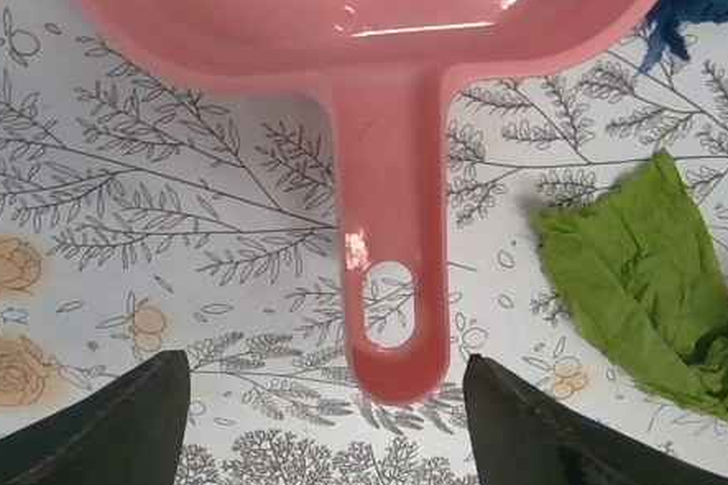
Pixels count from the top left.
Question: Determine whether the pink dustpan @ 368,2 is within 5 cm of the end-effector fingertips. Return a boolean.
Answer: False

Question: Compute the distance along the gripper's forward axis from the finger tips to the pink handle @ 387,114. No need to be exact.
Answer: 4 cm

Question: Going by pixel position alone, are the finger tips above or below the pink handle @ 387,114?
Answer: Below

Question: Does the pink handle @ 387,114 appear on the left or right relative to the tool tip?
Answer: Right

